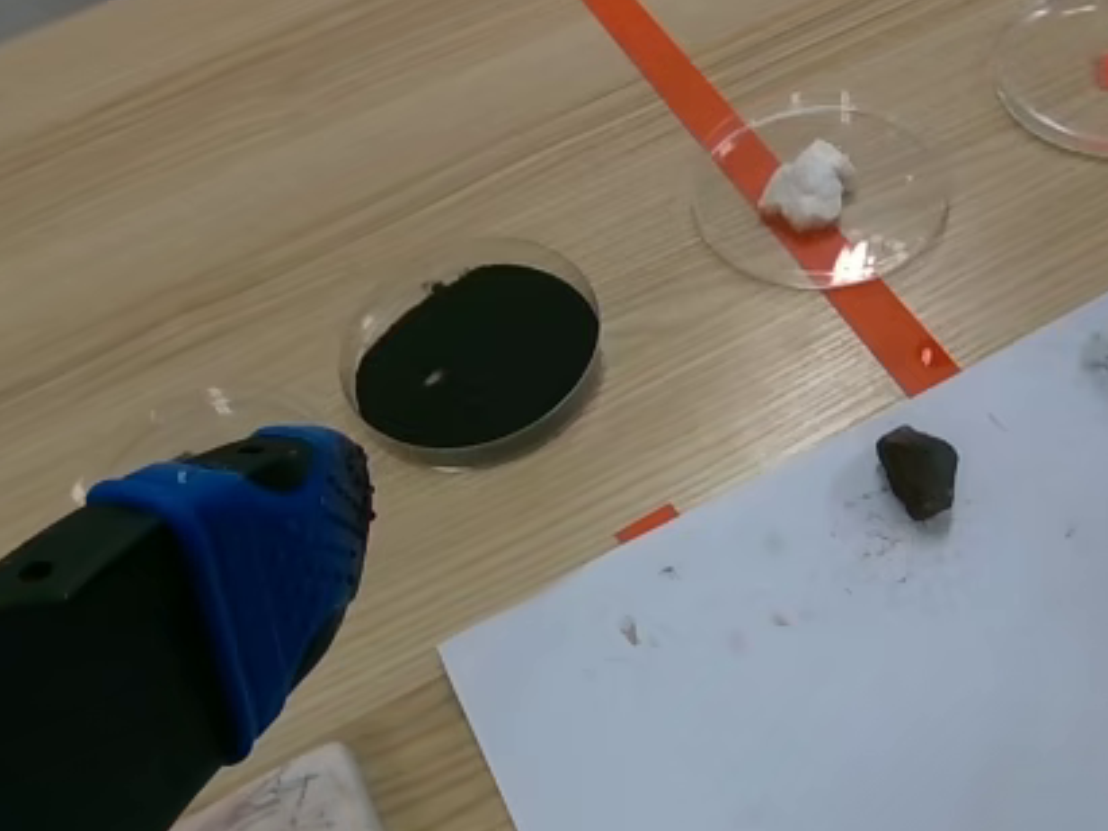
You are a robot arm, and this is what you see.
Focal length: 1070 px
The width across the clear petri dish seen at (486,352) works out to 8.9 cm.
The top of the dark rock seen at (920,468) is 1.7 cm above the table.
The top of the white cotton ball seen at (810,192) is 1.6 cm above the table.
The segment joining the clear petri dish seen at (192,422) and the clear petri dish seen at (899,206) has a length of 25.5 cm.
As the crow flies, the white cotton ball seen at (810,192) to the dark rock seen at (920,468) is 11.7 cm.
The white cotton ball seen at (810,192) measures 2.3 cm across.
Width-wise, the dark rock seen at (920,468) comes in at 2.1 cm.
